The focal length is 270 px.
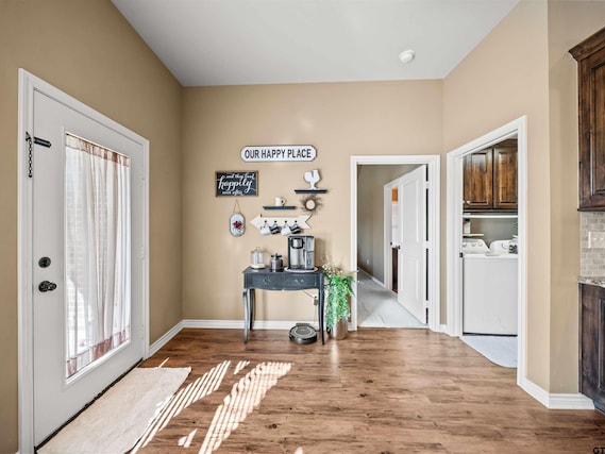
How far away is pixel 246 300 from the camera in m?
2.87

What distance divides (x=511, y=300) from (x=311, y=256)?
230 cm

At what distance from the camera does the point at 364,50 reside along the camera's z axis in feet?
8.79

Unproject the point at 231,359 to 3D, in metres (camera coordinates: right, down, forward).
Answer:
(-0.69, 1.26, 2.49)

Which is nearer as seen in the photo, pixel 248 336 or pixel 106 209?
pixel 106 209

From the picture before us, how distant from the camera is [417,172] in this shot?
11.5 feet

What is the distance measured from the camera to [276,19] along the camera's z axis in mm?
2239

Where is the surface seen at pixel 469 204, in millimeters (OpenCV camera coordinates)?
(2099, -284, 3515)

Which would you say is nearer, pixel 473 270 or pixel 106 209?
pixel 106 209

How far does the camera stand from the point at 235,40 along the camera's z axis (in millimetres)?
2457

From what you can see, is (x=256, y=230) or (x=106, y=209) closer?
(x=106, y=209)

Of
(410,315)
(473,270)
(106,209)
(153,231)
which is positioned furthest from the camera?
(410,315)

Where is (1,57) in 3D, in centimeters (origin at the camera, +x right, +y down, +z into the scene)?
(-150, -84, 124)

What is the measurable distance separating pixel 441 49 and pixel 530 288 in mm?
2319

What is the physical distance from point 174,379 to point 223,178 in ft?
6.99

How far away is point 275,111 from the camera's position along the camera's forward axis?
127 inches

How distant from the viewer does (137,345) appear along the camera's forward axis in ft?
7.73

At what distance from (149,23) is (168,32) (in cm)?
16

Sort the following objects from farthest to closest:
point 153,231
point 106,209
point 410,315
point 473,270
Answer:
point 410,315, point 473,270, point 153,231, point 106,209

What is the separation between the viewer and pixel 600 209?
72.9 inches

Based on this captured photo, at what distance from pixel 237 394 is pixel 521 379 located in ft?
7.23

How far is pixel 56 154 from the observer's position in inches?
60.6

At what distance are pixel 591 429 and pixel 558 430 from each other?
0.22 meters
